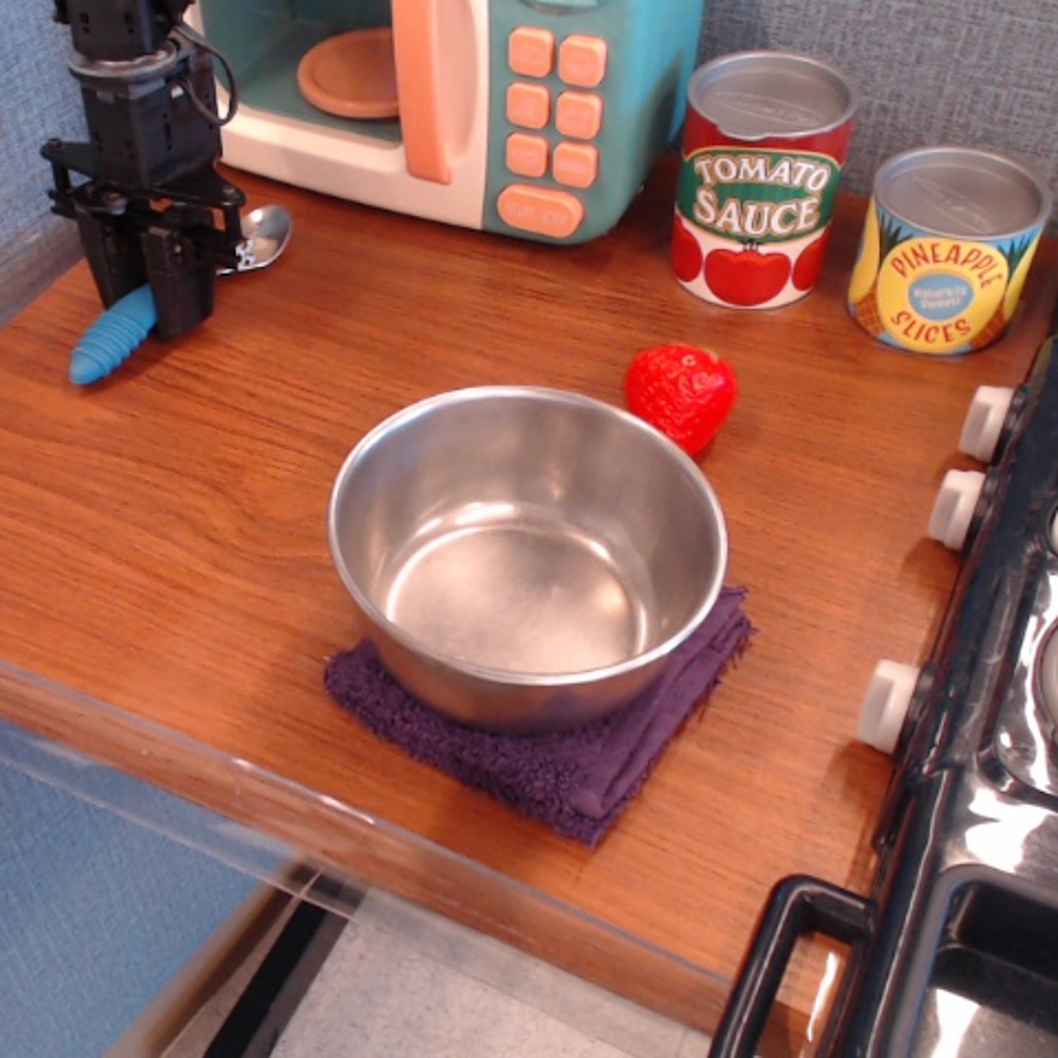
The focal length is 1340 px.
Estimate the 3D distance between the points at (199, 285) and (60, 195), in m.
0.07
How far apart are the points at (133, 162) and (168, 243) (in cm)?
3.2
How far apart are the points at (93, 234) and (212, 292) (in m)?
0.05
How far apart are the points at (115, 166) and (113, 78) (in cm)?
3.9
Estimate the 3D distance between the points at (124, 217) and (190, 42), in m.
0.07
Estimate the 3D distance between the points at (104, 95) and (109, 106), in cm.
0.4
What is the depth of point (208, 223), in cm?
52.8
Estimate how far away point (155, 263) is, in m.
0.53
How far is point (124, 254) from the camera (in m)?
0.55
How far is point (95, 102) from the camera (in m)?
0.50
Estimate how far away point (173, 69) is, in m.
0.50
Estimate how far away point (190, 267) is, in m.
0.53
